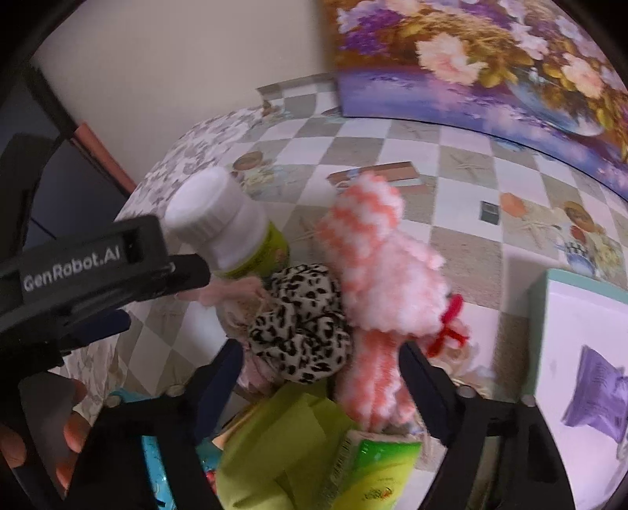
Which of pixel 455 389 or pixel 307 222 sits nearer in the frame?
pixel 455 389

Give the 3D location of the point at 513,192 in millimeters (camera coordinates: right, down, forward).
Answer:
(197, -84, 173)

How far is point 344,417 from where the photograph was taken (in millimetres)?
118

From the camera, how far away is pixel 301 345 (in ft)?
0.382

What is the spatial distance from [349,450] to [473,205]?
0.215 m

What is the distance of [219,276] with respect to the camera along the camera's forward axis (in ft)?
0.527

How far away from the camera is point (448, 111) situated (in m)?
0.220

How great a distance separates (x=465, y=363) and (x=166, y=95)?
861mm

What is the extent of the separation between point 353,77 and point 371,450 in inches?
15.12

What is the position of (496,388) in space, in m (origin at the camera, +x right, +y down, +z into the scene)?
(0.121, 0.076, 0.118)

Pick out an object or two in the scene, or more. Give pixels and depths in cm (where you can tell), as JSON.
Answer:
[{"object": "tray", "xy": [557, 290]}, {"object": "purple packet", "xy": [592, 396]}, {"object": "green packet", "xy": [373, 474], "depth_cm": 9.2}, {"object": "white-capped bottle", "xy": [232, 232], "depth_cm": 13.3}, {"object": "green cloth", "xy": [283, 443], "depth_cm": 9.4}, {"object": "flower painting", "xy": [490, 59]}]

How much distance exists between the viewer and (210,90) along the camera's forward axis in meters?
0.414

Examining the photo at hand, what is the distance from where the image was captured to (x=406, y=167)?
0.221m

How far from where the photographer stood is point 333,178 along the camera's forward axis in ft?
0.790

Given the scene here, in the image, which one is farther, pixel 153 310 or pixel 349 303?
pixel 153 310

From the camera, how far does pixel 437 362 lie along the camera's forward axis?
140 mm

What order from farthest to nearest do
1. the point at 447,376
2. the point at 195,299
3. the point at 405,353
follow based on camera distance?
the point at 195,299, the point at 405,353, the point at 447,376
